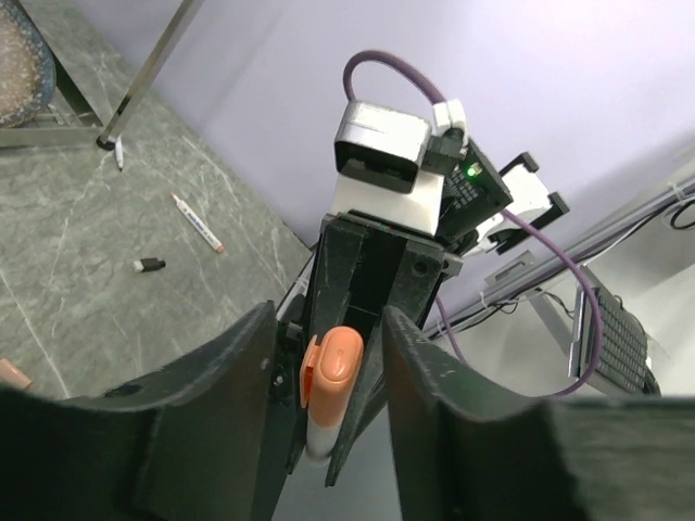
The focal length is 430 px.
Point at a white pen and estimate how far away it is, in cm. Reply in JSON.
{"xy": [198, 223], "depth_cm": 62.8}
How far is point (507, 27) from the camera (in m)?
0.633
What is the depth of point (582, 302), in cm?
63.6
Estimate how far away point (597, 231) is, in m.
0.717
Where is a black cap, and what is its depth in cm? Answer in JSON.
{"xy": [149, 264], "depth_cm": 51.4}
